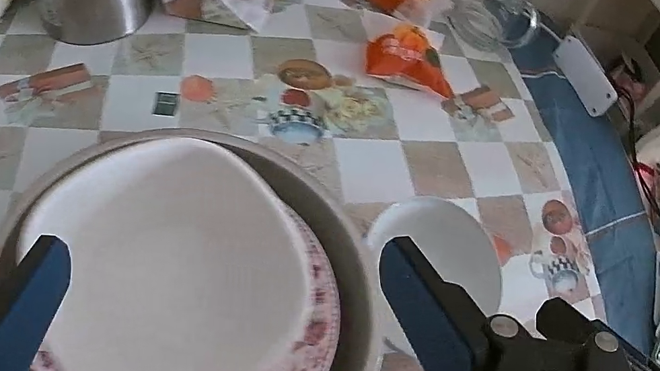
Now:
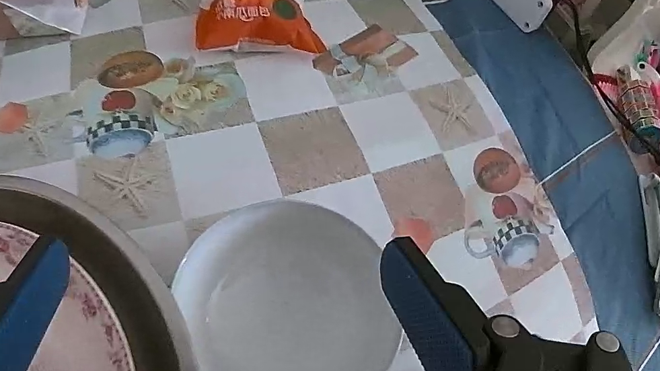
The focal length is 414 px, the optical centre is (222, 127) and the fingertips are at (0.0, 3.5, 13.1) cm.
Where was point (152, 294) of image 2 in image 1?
[355, 247]
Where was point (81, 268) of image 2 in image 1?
[300, 219]
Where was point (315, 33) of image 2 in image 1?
[447, 81]
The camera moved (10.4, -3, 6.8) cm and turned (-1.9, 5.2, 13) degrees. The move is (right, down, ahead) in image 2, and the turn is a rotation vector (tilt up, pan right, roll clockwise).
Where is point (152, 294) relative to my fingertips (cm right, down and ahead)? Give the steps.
In image 1: (355, 247)
Lens distortion: too large to triangulate
Depth ≈ 17.7 cm
Right of the camera ≈ -3.2 cm
Down from the camera ≈ 7.6 cm
From the fingertips = (right, down, depth) - fingertips = (-3.2, 7.6, 17.7) - (0.0, 3.5, 13.1) = (-3.2, 4.1, 4.6) cm
Between the fingers? no
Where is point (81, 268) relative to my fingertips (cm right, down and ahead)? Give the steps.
In image 1: (300, 219)
Lens distortion: too large to triangulate
Depth ≈ 18.4 cm
Right of the camera ≈ -6.8 cm
Down from the camera ≈ 6.8 cm
From the fingertips = (right, down, depth) - fingertips = (-6.8, 6.8, 18.4) - (0.0, 3.5, 13.1) = (-6.8, 3.3, 5.3) cm
Between the fingers? no
